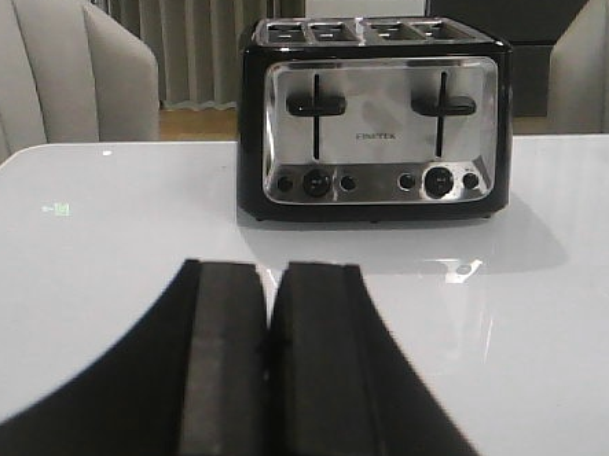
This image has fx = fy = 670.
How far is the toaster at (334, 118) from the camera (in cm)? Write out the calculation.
Actual span ~ 25.5 cm
Edges: (238, 118), (510, 118)
Span in pixels = 510 - 238 = 272 px
Depth = focal length * actual span / span in pixels = 670 * 25.5 / 272 = 62.8 cm
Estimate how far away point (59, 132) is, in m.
1.645
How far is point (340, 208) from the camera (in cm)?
64.0
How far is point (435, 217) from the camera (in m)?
0.647
